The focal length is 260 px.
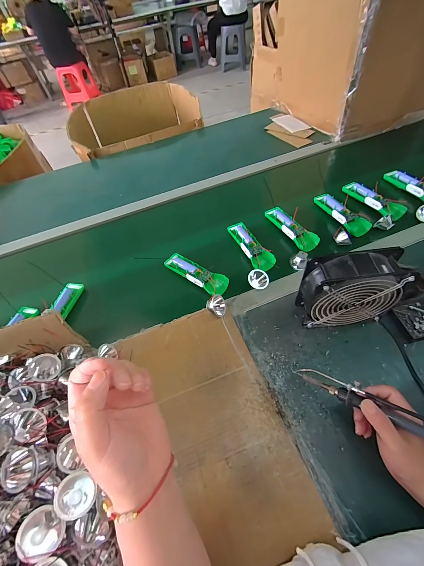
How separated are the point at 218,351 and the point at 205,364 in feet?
0.106

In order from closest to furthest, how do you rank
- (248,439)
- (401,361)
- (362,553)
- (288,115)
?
(362,553), (248,439), (401,361), (288,115)

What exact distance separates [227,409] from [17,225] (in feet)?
3.345

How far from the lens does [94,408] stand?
188mm

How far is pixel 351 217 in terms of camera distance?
0.585 m

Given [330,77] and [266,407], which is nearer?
[266,407]

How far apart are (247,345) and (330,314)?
5.96 inches

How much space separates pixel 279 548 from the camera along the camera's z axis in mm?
295

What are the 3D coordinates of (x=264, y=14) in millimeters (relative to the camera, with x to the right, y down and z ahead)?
(219, -1127, 1084)

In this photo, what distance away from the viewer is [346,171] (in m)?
0.818

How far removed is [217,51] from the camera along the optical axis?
7.011 ft

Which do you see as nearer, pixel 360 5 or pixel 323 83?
pixel 360 5

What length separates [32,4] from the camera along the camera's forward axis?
5.872 feet

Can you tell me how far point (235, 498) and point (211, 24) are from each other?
9.325ft

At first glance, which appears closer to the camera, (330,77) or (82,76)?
(330,77)

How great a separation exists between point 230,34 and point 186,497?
272.3 centimetres

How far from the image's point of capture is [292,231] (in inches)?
23.06

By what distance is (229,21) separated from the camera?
6.199 ft

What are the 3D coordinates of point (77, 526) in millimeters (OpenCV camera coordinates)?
(-147, 264, 281)

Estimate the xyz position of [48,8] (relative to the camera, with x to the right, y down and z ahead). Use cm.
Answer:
(-115.6, -194.6, 182.9)

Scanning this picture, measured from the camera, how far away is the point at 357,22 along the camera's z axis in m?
0.552

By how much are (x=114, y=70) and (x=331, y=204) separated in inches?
97.80

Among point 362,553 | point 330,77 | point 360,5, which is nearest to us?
point 362,553
